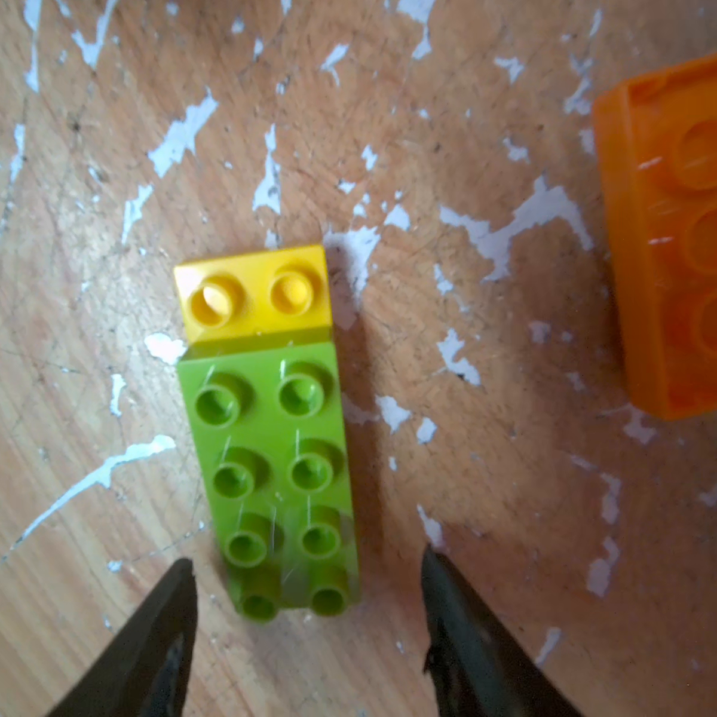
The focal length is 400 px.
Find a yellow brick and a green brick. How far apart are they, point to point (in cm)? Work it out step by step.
Yellow brick: pixel (264, 292), depth ~ 8.4 cm
Green brick: pixel (260, 384), depth ~ 8.0 cm
Difference across the image ~ 1.8 cm
Depth difference = 8.4 - 8.0 = 0.4 cm
Straight-line distance = sqrt(difference across the image**2 + depth difference**2) = sqrt(1.8**2 + 0.4**2) = 1.8 cm
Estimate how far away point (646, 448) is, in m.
0.099
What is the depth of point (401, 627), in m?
0.109
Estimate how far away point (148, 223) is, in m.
0.097
